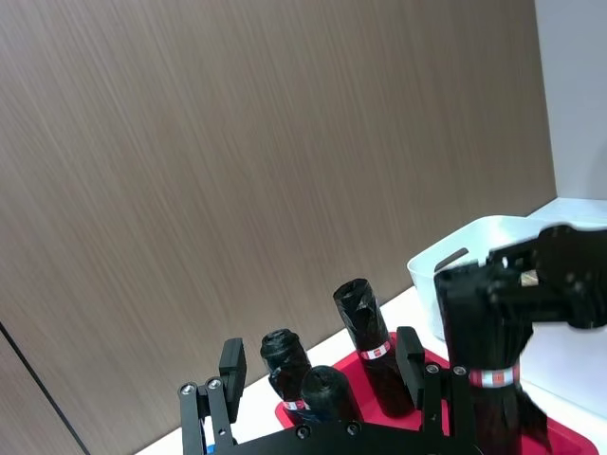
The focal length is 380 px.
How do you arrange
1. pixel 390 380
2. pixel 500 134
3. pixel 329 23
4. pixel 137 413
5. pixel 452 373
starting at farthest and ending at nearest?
pixel 500 134 → pixel 329 23 → pixel 137 413 → pixel 390 380 → pixel 452 373

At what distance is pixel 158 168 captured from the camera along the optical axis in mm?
478

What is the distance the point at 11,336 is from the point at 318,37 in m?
0.55

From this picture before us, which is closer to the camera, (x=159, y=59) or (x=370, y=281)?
(x=159, y=59)

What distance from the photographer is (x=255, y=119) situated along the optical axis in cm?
52.3

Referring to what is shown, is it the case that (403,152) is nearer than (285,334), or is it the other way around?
(285,334)

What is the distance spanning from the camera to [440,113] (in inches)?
25.84

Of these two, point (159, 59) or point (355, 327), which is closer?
point (355, 327)

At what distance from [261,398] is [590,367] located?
401 millimetres

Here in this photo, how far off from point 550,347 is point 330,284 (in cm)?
31.8

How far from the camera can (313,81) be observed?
0.55 metres

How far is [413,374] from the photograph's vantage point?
6.24 inches

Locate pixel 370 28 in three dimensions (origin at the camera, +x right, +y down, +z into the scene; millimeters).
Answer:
(100, -301, 576)

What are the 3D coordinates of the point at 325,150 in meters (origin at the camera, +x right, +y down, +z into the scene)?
(0.031, -0.112, 0.575)

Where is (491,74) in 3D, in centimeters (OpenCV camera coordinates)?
(34.6, -27.6, 69.0)

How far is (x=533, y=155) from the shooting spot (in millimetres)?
768

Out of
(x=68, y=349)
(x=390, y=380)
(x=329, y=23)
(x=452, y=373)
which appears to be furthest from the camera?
(x=329, y=23)

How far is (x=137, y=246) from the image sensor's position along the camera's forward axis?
1.568 ft

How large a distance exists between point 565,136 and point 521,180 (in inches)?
4.78

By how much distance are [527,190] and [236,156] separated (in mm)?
620

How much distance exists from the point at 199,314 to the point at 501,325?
15.85 inches

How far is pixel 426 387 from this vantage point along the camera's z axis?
0.15 m

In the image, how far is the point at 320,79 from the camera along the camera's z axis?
555 mm
